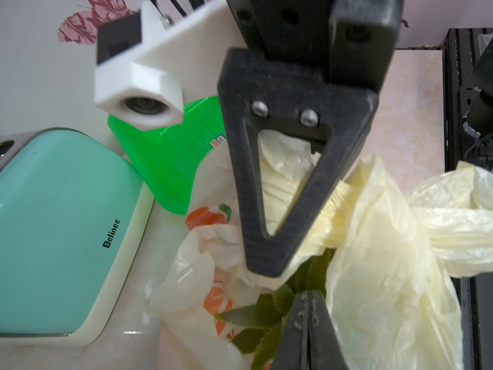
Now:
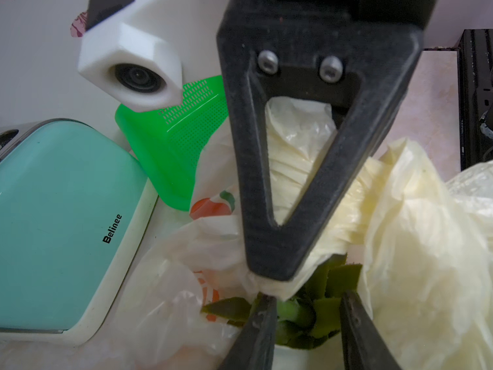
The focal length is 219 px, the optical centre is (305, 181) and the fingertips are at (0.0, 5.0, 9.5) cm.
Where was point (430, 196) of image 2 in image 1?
[388, 210]
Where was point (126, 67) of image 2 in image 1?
[135, 97]
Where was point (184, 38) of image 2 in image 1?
[186, 70]
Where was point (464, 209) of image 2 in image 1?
[413, 218]
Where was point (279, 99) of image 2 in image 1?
[269, 132]
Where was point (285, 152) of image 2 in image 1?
[274, 177]
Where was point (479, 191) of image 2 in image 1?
[431, 200]
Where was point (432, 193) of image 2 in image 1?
[390, 207]
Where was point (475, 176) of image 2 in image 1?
[429, 187]
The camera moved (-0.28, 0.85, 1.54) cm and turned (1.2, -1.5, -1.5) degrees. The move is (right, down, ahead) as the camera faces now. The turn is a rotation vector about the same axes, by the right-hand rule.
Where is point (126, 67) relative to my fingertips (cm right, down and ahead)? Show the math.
Match in image 1: (135, 97)
Lens distortion: small
Corrected for the turn = (135, 97) rotated by (-1.2, 1.5, 1.5) degrees = (147, 100)
Parallax in y = 100 - 67 = 33 px
Pixels from centre = 100 - 181 = -81 px
Depth = (focal length · move down - pixels from centre · move ahead) / parallax = (219 · 0.85 - (-81) · 1.54) / 33 = (186.15 - (-124.74)) / 33 = 310.89 / 33 = 9.4 cm
Right of the camera ≈ -7.7 cm
Down from the camera ≈ -4.6 cm
From the fingertips = (right, down, depth) - fingertips = (-7.7, -4.6, 9.4) - (0.0, 5.0, 9.5) = (-7.7, -9.6, -0.1) cm
Between the fingers? no
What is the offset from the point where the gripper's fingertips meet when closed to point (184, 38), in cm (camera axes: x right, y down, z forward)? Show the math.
Match in image 1: (186, 70)
Lens distortion: small
Corrected for the turn = (186, 70) rotated by (-1.2, 1.5, 1.5) degrees = (197, 74)
Parallax in y = 74 - 38 = 36 px
Pixels from centre = 74 - 181 = -107 px
Depth = (focal length · move down - pixels from centre · move ahead) / parallax = (219 · 0.85 - (-107) · 1.54) / 36 = (186.15 - (-164.78)) / 36 = 350.93 / 36 = 9.7 cm
Right of the camera ≈ -5.4 cm
Down from the camera ≈ -6.0 cm
From the fingertips = (right, down, depth) - fingertips = (-5.4, -6.0, 9.7) - (0.0, 5.0, 9.5) = (-5.4, -11.0, 0.2) cm
Between the fingers? no
